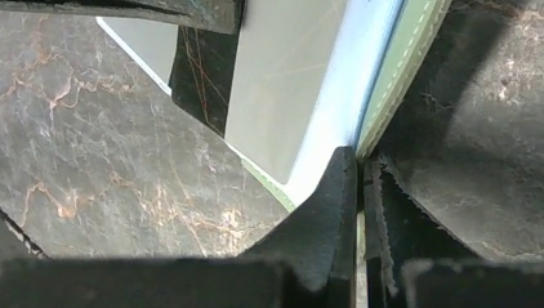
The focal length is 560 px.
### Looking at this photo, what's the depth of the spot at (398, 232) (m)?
~0.088 metres

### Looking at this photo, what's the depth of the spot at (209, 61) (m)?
~0.185 metres

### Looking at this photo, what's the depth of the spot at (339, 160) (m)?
~0.129 metres

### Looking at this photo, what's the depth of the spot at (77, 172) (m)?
~0.318 metres

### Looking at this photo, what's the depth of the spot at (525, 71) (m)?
~0.117 metres

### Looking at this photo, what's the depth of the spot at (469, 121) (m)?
~0.132 metres

